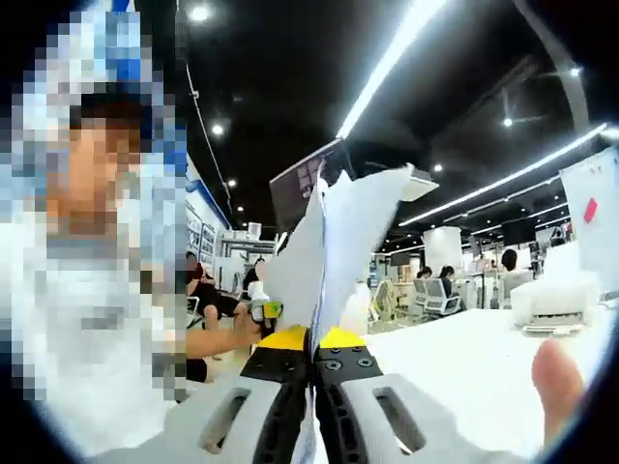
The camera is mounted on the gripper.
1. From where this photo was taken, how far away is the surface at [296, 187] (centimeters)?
The depth is 109 cm.
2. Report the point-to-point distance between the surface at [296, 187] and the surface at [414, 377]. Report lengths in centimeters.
The distance is about 101 cm.
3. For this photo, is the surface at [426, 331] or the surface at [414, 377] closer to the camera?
the surface at [414, 377]
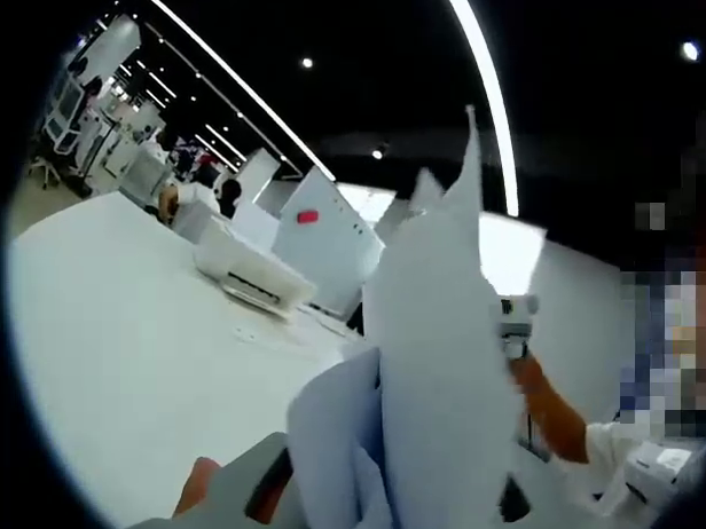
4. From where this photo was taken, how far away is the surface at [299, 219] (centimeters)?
The depth is 115 cm.
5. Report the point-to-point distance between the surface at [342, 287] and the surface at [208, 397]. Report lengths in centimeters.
The distance is about 135 cm.
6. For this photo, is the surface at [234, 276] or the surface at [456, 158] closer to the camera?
the surface at [234, 276]
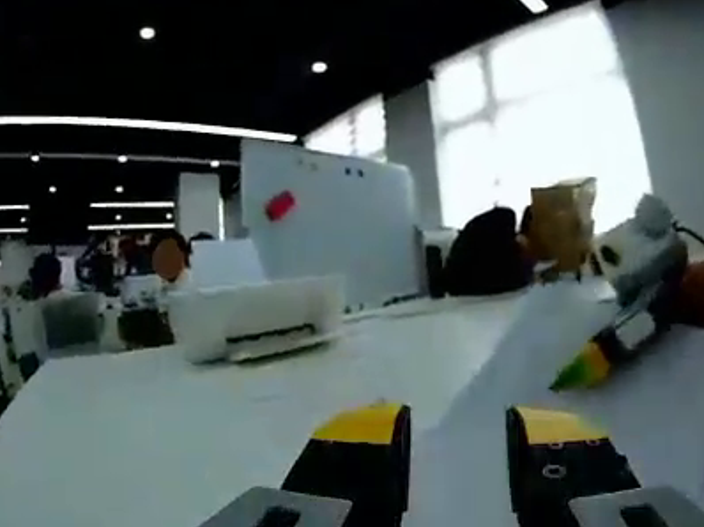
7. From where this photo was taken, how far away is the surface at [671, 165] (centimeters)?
The depth is 161 cm.
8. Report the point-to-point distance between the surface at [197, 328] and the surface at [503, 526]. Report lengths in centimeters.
The distance is about 68 cm.
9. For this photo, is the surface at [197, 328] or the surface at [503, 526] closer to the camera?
the surface at [503, 526]
